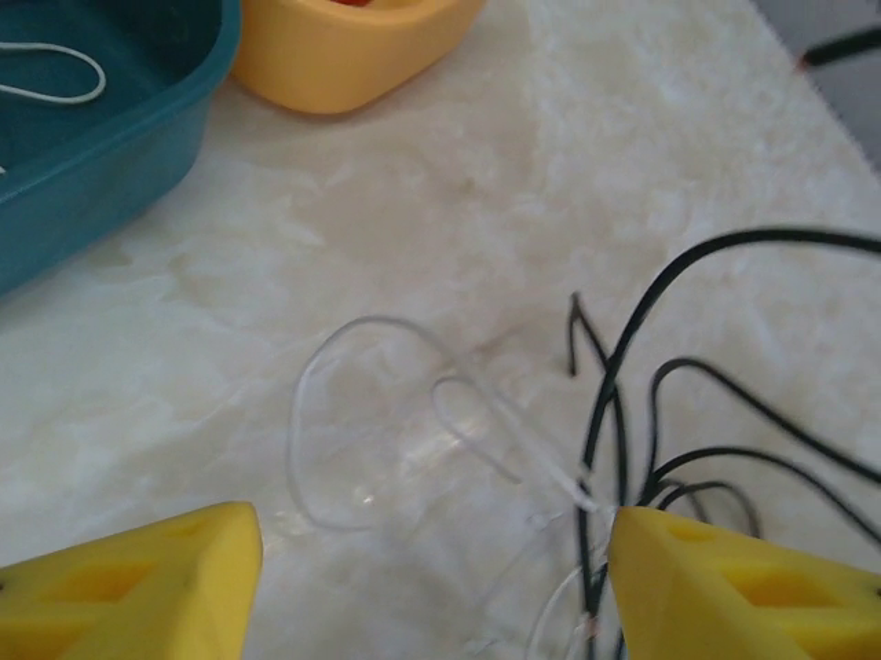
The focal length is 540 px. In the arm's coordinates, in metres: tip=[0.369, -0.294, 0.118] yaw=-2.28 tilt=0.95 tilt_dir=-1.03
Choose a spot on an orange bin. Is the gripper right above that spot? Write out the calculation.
Orange bin: at (313, 55)
Spot straight below the gripper: (311, 554)
Gap right in the picture ≈ -0.027 m
Gap up in the picture ≈ 0.165 m
Picture right, in the arm's axes = (cos(yaw), sin(yaw)) = (cos(-2.28), sin(-2.28)) = (-0.651, -0.759)
Picture up, in the arm's axes = (-sin(yaw), cos(yaw)) = (0.759, -0.651)
Move = gap right × picture right + gap up × picture up = -0.027 × (-0.651, -0.759) + 0.165 × (0.759, -0.651) = (0.143, -0.087) m
Target = tip + move = (0.369, -0.294) + (0.143, -0.087) = (0.512, -0.381) m
Distance to move = √(0.143² + (-0.087)²) = 0.167 m
Lined up (within 0.02 m)? 0.167 ≥ 0.02, so no
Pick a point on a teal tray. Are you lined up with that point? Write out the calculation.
Teal tray: at (87, 165)
Spot straight below the gripper: (311, 554)
Gap right in the picture ≈ -0.078 m
Gap up in the picture ≈ 0.083 m
Picture right, in the arm's axes = (cos(yaw), sin(yaw)) = (cos(-2.28), sin(-2.28)) = (-0.651, -0.759)
Picture up, in the arm's axes = (-sin(yaw), cos(yaw)) = (0.759, -0.651)
Move = gap right × picture right + gap up × picture up = -0.078 × (-0.651, -0.759) + 0.083 × (0.759, -0.651) = (0.114, 0.005) m
Target = tip + move = (0.369, -0.294) + (0.114, 0.005) = (0.483, -0.289) m
Distance to move = √(0.114² + 0.005²) = 0.114 m
Lined up (within 0.02 m)? 0.114 ≥ 0.02, so no
